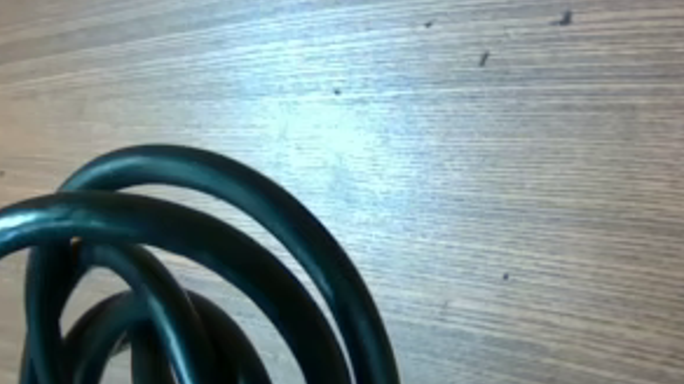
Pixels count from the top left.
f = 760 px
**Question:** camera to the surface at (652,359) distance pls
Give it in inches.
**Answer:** approximately 12.1 inches

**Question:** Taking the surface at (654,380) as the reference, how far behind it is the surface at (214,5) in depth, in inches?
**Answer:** approximately 5.1 inches

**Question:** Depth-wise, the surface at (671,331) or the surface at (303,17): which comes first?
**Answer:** the surface at (671,331)

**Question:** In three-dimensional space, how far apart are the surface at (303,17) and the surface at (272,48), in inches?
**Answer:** approximately 0.9 inches

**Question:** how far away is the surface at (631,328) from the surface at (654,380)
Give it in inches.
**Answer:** approximately 0.8 inches

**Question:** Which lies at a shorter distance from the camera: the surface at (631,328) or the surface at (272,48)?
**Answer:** the surface at (631,328)

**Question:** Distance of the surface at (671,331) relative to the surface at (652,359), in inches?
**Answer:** approximately 0.5 inches

